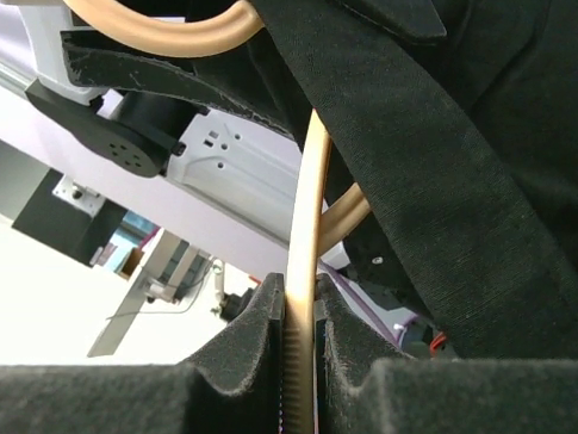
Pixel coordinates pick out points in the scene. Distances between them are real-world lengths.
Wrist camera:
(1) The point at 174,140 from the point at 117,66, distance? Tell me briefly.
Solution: Looks like 220 millimeters.
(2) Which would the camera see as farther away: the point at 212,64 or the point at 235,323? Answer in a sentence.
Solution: The point at 212,64, it's more distant.
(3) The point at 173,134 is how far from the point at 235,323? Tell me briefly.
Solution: Looks like 337 millimeters.
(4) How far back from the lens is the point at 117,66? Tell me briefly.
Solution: 190 millimeters from the camera.
